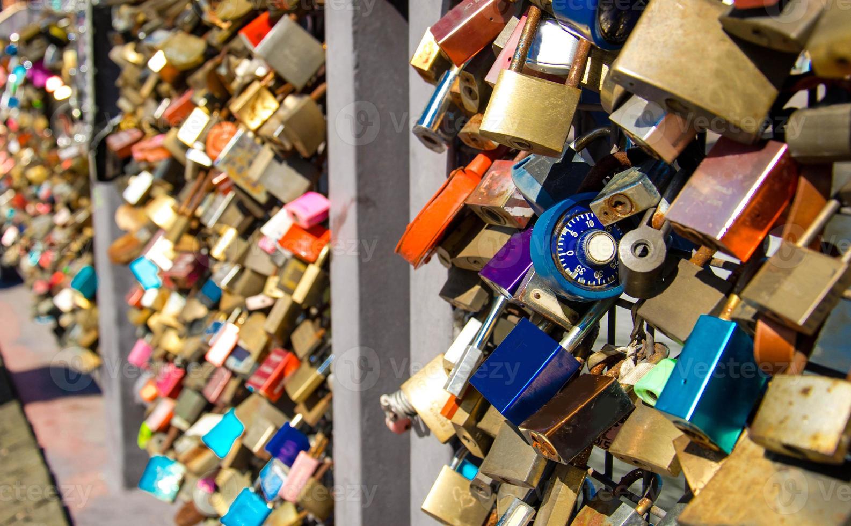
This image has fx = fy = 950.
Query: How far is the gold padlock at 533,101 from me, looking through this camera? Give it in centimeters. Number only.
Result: 43.5
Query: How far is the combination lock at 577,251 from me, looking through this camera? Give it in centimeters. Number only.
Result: 44.7
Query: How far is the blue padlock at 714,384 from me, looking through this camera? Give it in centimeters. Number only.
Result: 38.7
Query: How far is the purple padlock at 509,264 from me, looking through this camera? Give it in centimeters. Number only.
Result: 49.2
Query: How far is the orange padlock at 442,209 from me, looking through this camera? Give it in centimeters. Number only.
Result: 52.2
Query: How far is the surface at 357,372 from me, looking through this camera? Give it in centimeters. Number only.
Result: 70.8
